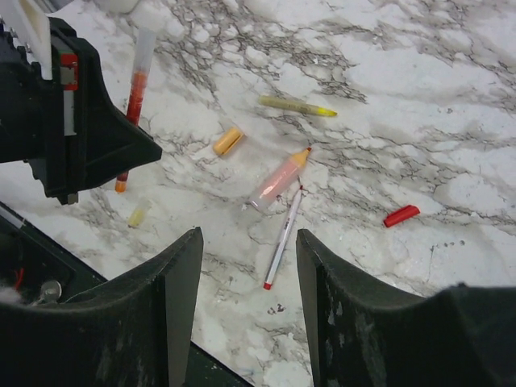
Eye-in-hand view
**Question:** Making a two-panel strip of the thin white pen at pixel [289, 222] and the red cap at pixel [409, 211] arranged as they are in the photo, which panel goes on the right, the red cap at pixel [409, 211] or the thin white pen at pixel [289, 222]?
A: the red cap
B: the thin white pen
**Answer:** A

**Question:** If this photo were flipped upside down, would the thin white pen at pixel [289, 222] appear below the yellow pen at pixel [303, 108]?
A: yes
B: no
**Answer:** B

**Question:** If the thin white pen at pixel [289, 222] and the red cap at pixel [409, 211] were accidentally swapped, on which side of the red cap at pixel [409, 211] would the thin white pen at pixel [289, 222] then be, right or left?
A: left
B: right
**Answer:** B

